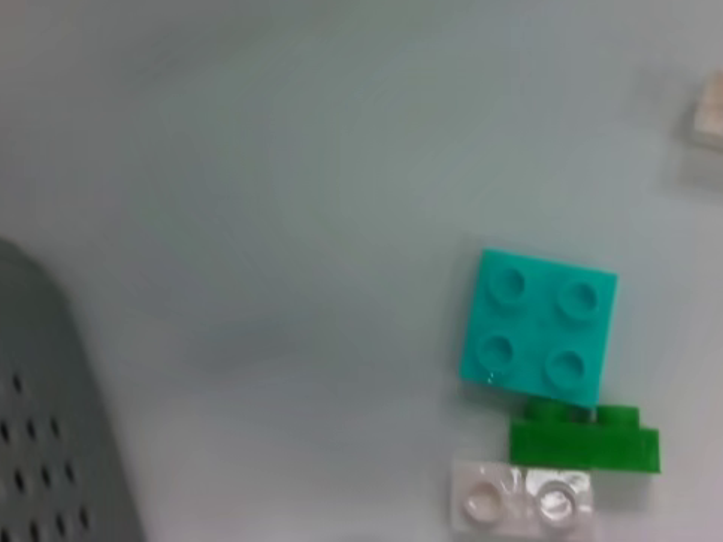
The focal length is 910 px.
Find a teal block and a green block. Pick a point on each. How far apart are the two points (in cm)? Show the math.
Teal block: pixel (540, 321), depth ≈ 20.8 cm
Green block: pixel (559, 436), depth ≈ 19.8 cm
Offset in the image plane ≈ 2.3 cm
Depth offset = 20.8 - 19.8 = 1.0 cm
Straight-line distance = √(offset in the image plane² + depth offset²) = √(2.3² + 1.0²) = 2.5 cm
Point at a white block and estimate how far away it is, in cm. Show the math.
Location: (499, 500)
Edge pixels: (451, 497), (592, 506)
Span in pixels = √((592 - 451)² + (506 - 497)²) = 141 px
Real span ≈ 3.0 cm
Distance = focal length × real span / span in pixels = 910 × 3.0 / 141 = 19.4 cm
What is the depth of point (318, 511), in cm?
21.9
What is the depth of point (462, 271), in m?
0.22
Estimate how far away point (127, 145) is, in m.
0.25
